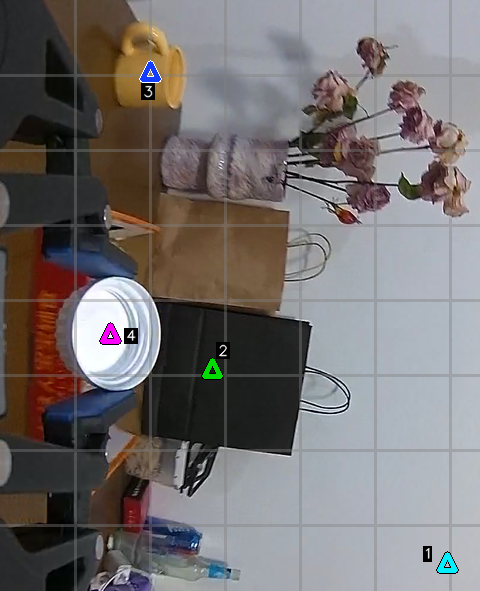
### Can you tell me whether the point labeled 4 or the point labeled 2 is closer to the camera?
the point labeled 4

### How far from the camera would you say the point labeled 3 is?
53.3 cm

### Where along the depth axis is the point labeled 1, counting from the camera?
84.7 cm

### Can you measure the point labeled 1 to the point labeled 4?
109.8 cm

